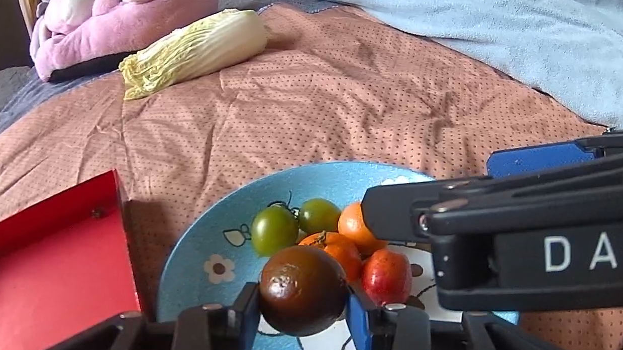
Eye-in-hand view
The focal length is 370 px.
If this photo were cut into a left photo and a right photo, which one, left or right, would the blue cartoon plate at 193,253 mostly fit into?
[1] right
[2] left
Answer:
[2] left
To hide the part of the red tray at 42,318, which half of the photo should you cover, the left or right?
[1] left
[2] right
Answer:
[1] left
